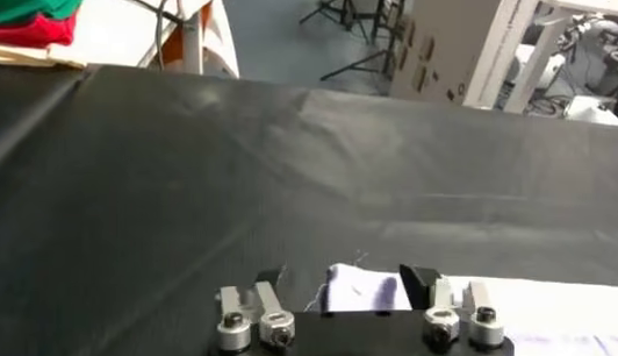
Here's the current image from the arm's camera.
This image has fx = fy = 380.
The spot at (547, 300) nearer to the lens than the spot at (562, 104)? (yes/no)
yes
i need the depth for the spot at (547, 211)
307 mm.
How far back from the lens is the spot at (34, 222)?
Estimated at 238 mm.
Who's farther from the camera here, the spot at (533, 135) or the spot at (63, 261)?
The farther one is the spot at (533, 135).
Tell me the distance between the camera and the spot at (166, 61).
953 mm from the camera.
